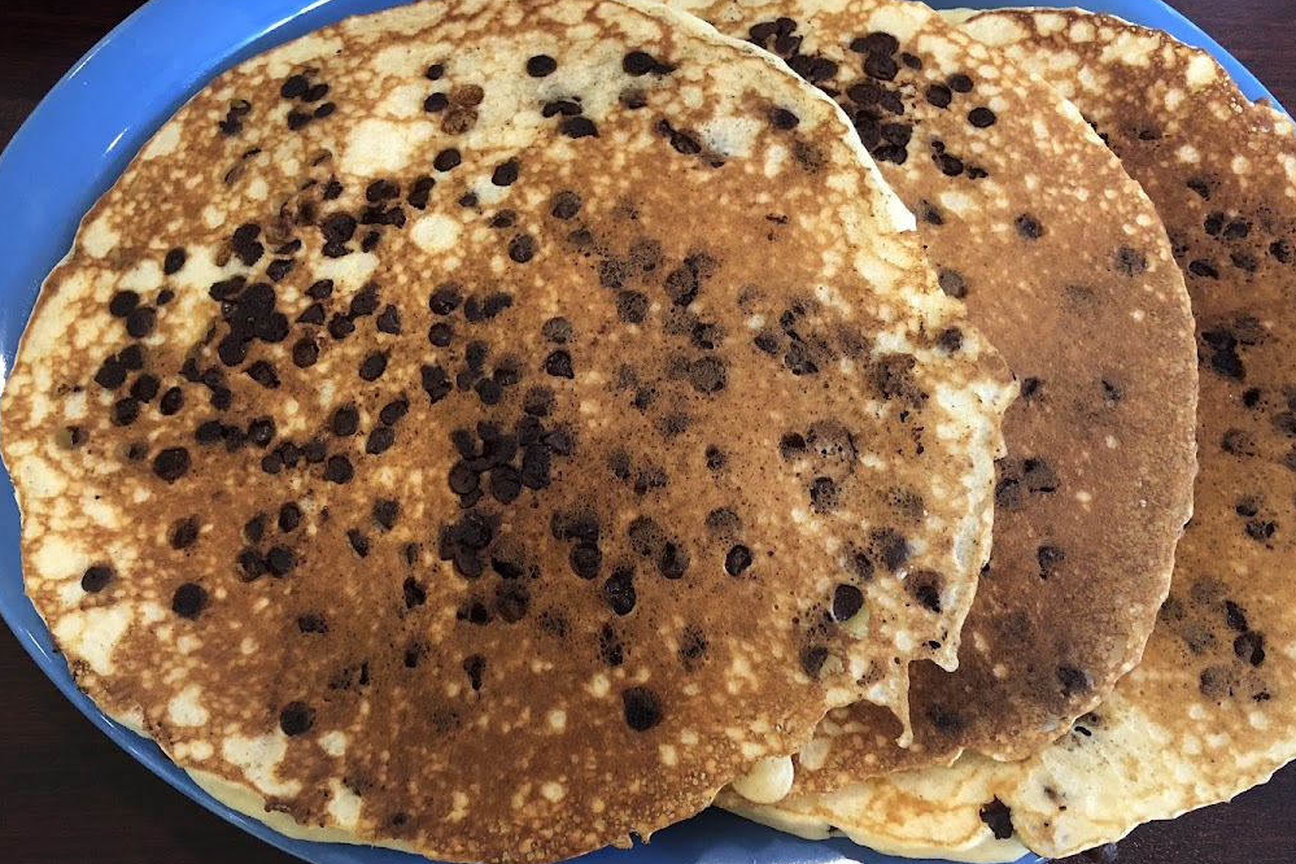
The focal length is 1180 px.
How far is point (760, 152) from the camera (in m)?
0.273
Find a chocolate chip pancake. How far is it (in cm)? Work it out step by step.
Position in the image: (498, 426)
Endpoints: (16, 472), (1012, 387)
Apparent span = √((1012 − 16)² + (472 − 387)²) = 1000 px
True span ≈ 22.0 cm
Distance = focal length × true span / apparent span = 1180 × 22.0 / 1000 = 26.0 cm
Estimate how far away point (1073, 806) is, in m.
0.251
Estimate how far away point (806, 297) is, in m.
0.260
